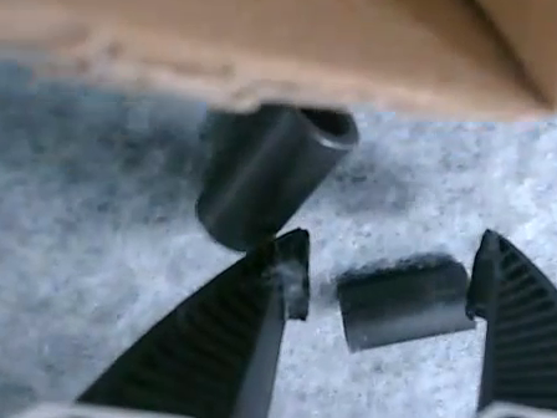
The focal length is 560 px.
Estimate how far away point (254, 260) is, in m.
0.107
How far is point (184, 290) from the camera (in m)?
0.142
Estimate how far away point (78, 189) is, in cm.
11.7
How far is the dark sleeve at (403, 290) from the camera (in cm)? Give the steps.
Real size ~ 1.9 cm
Opposite edges: (398, 263), (413, 339)
Size in the image = sqrt((413 - 398)**2 + (339 - 263)**2) = 77 px
Distance from the camera = focal length * real size / size in the image = 560 * 1.9 / 77 = 13.8 cm
